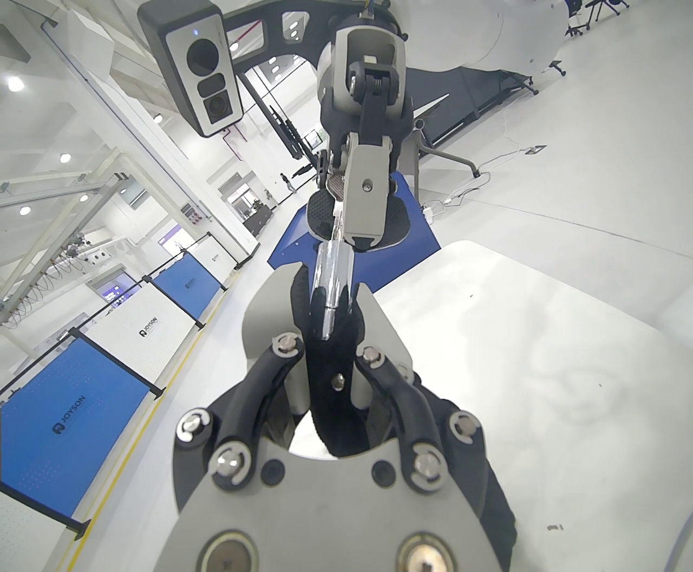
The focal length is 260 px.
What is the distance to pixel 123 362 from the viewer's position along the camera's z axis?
2.892 meters

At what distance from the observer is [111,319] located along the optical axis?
118.72 inches

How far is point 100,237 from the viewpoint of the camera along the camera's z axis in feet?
18.765

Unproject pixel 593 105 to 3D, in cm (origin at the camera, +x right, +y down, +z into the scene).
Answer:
(222.8, -157.6, 196.7)

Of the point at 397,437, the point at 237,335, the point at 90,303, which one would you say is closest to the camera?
the point at 397,437

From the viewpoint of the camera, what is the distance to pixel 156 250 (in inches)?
244.12

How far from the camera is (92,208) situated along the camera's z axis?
5077 millimetres

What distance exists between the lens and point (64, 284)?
483.8 cm

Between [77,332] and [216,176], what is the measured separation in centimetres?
565.5

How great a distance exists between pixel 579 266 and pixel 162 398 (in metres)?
3.770

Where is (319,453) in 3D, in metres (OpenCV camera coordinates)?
(-0.018, 0.233, 0.366)

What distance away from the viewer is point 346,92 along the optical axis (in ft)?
0.422

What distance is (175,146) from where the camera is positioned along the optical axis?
17.044 feet

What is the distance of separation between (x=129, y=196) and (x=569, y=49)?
872.2 centimetres

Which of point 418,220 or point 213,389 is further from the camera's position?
point 213,389

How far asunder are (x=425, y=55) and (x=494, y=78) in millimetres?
4755

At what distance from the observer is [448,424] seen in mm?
73

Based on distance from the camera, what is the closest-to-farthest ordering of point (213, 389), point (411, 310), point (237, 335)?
point (411, 310) < point (213, 389) < point (237, 335)

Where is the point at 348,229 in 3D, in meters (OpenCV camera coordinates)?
(0.008, -0.031, 0.130)

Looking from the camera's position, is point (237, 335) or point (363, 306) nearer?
point (363, 306)

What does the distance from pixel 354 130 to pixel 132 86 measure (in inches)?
277.04

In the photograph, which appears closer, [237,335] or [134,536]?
[134,536]

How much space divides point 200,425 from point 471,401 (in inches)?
13.74
